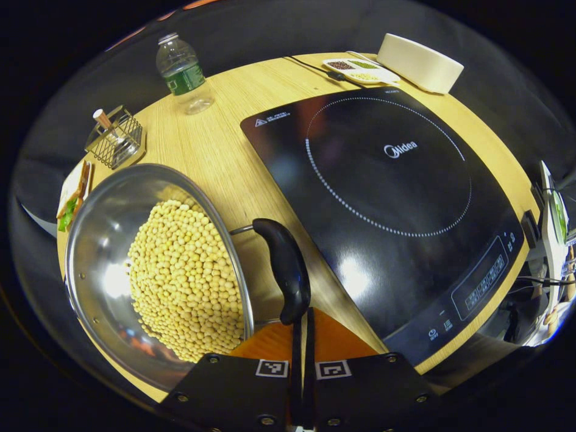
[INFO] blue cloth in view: 0
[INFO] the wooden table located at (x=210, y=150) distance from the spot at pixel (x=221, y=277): 7.0 inches
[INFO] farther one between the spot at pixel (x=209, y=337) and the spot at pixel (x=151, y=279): the spot at pixel (x=151, y=279)
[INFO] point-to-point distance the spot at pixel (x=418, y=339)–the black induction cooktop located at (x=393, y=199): 4.8 inches
